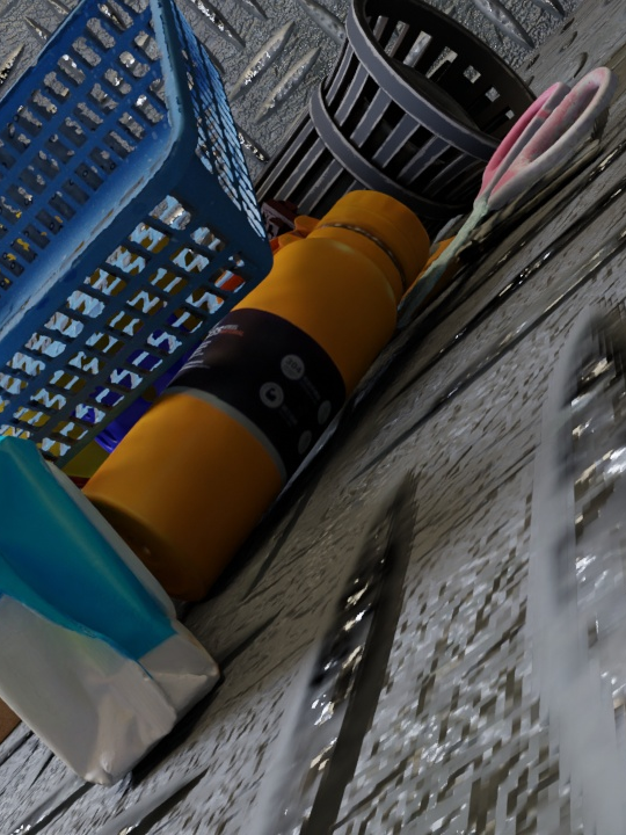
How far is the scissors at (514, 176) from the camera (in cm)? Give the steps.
Edge pixels: (398, 305), (615, 90)
Real size parallel to the image plane ≈ 16.2 cm
Size in the image = √((615 - 398)² + (305 - 90)²) = 305 px
Focal length ≈ 1060 px
Depth = focal length × real size / size in the image = 1060 × 16.2 / 305 = 56.3 cm
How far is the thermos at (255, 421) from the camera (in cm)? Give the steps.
Edge pixels: (415, 214), (134, 553)
Real size parallel to the image plane ≈ 22.2 cm
Size in the image = √((415 - 134)² + (553 - 214)²) = 440 px
Depth = focal length × real size / size in the image = 1060 × 22.2 / 440 = 53.5 cm
